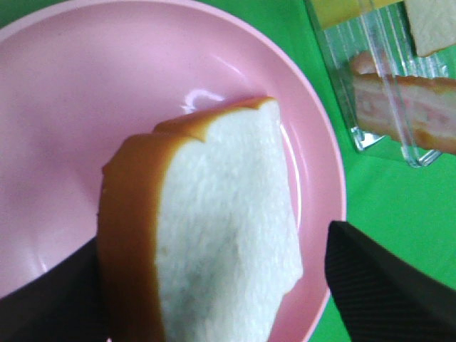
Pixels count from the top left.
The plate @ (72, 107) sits 0.097m from the gripper's fingertips.
